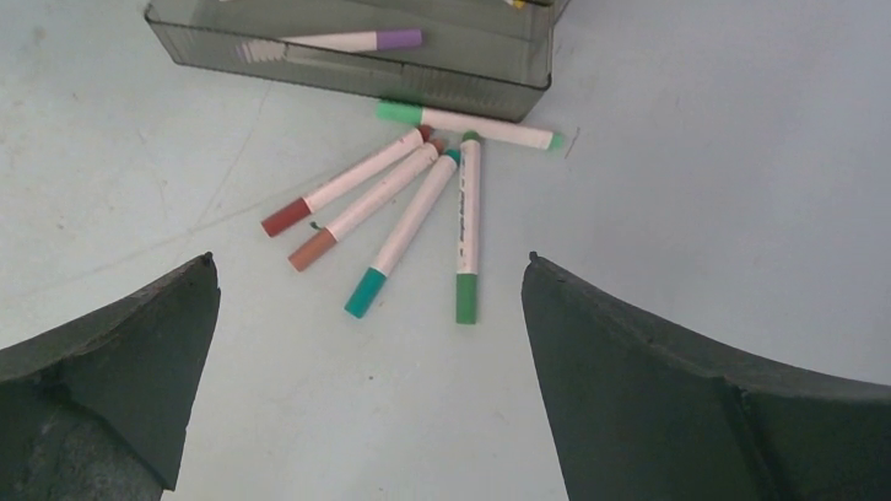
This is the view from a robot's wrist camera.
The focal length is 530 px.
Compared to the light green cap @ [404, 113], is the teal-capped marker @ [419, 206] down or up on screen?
down
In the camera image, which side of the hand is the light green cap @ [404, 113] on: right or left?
right
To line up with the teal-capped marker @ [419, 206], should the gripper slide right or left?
right
